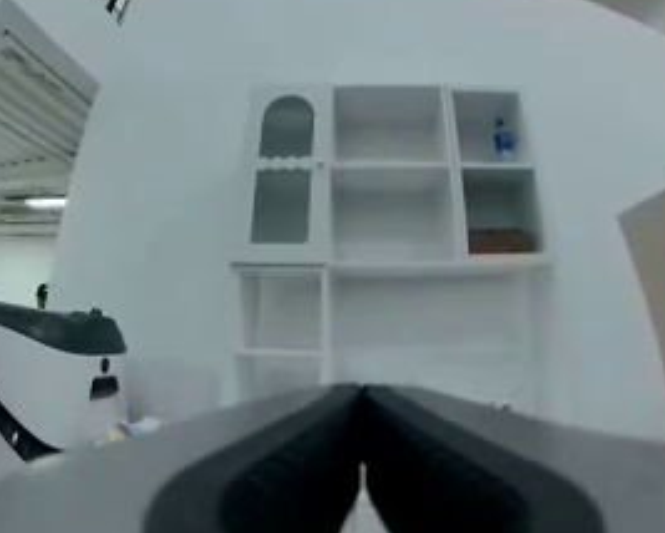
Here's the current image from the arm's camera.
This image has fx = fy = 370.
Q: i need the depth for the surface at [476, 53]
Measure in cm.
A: The camera is 161.1 centimetres from the surface at [476, 53].
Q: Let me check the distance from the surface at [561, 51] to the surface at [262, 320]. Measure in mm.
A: 1968 millimetres
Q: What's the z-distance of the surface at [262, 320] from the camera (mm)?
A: The surface at [262, 320] sits about 1467 millimetres away.
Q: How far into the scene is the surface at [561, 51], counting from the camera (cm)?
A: The depth is 155.4 centimetres.
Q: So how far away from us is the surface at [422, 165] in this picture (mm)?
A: Somewhere near 1208 millimetres.
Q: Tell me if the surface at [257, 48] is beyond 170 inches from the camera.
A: no
